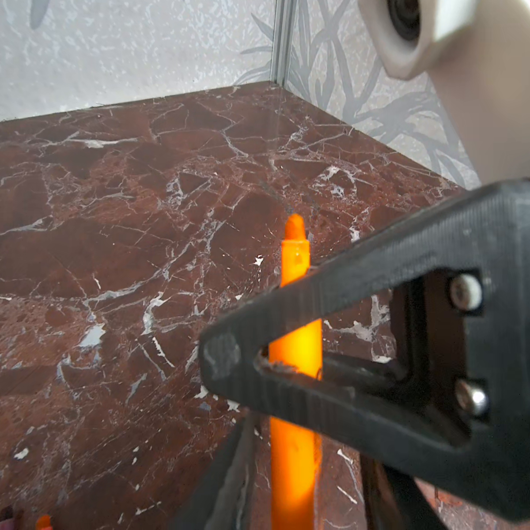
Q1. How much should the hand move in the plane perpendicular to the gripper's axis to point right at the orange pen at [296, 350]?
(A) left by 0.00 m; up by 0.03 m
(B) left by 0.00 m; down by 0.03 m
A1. A

